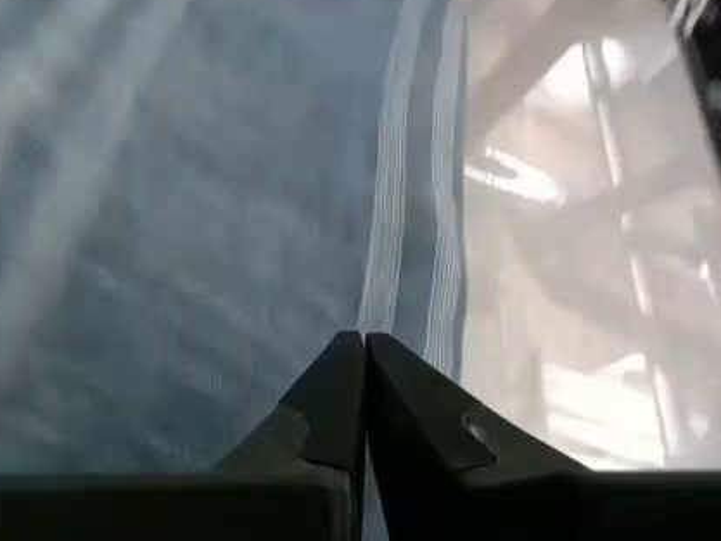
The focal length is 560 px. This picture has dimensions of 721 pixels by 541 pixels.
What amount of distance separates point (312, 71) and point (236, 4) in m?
0.033

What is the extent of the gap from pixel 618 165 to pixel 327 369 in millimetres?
231

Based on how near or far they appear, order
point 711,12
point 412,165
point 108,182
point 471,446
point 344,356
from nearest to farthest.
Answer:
1. point 471,446
2. point 344,356
3. point 108,182
4. point 412,165
5. point 711,12

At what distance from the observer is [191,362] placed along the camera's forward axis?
0.122 meters

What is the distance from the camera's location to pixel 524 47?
28.5 centimetres

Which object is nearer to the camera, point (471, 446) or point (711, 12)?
point (471, 446)

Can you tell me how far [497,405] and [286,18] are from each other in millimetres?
140

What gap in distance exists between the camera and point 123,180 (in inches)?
5.19

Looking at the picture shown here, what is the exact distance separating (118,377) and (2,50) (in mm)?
87

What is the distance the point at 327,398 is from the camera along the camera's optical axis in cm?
7.6

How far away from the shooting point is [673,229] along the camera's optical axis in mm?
266

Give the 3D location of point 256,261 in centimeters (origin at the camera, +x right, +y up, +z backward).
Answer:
(-2.7, 0.2, -14.1)

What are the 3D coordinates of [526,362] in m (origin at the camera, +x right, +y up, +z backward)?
(0.051, -0.029, -0.180)

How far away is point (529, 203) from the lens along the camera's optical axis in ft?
0.732

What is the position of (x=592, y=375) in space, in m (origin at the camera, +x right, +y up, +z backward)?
(0.076, -0.035, -0.192)

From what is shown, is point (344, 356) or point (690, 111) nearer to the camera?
point (344, 356)

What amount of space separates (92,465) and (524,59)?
25.9cm

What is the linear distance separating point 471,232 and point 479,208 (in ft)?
0.045

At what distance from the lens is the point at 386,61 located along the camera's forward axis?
0.655 feet

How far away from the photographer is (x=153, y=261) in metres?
0.127

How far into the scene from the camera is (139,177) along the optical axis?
5.29 inches

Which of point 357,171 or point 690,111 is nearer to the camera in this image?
point 357,171

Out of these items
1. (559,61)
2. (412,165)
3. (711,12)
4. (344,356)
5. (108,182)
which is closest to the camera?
(344,356)
